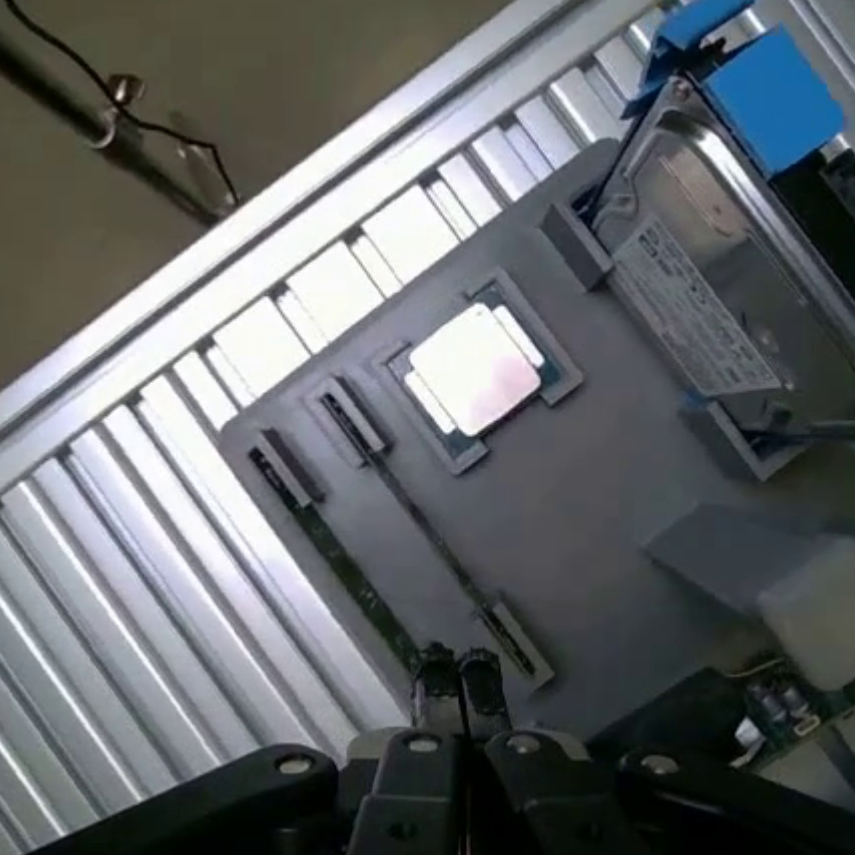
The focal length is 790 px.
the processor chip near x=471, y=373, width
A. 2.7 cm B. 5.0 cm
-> B. 5.0 cm
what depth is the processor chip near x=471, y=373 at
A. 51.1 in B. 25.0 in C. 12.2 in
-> C. 12.2 in
